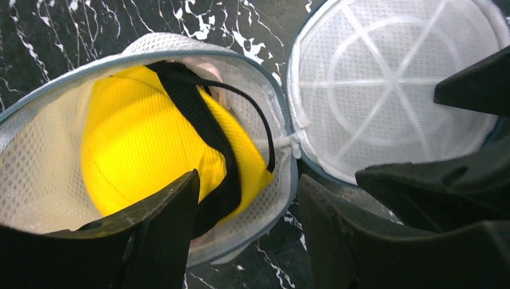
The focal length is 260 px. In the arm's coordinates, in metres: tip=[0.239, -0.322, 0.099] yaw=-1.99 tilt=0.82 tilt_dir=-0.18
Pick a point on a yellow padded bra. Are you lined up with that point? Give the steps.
Yellow padded bra: at (138, 138)
Going straight down, the gripper lands at: (247, 179)
Offset right in the image ≈ -0.067 m
Offset up in the image ≈ 0.023 m
Image right, in the arm's axes = (cos(yaw), sin(yaw)) = (cos(-1.99), sin(-1.99)) = (-0.407, -0.913)
Image up, in the arm's axes = (-sin(yaw), cos(yaw)) = (0.913, -0.407)
Move = offset right × image right + offset up × image up = -0.067 × (-0.407, -0.913) + 0.023 × (0.913, -0.407) = (0.048, 0.052) m
Goal = tip + move = (0.239, -0.322) + (0.048, 0.052) = (0.287, -0.270) m
Length of the move = √(0.048² + 0.052²) = 0.071 m
Lined up (within 0.02 m)? 0.071 ≥ 0.02, so no
